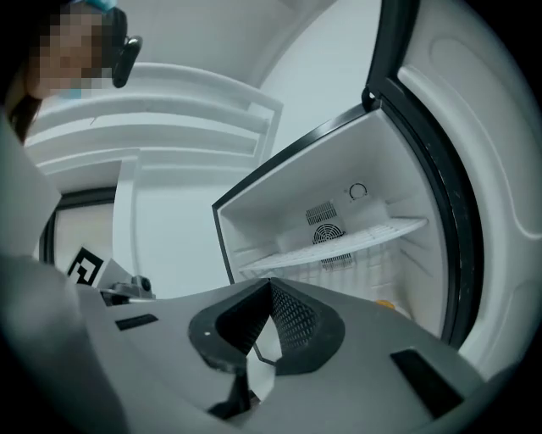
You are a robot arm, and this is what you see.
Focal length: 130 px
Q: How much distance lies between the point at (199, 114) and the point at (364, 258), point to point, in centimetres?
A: 114.1
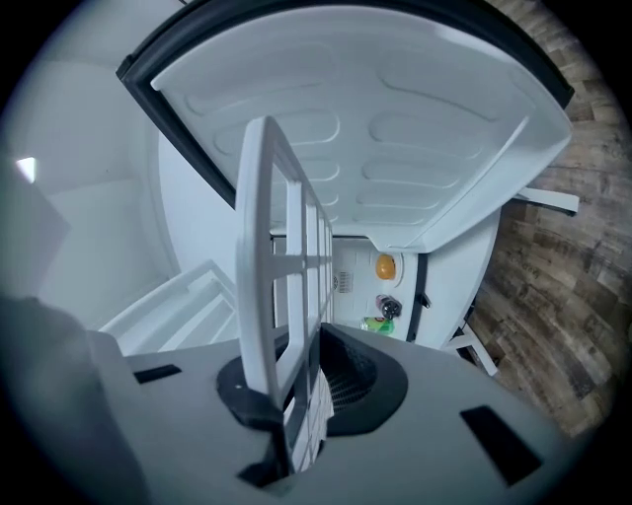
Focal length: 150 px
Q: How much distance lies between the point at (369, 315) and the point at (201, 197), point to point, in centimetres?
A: 126.8
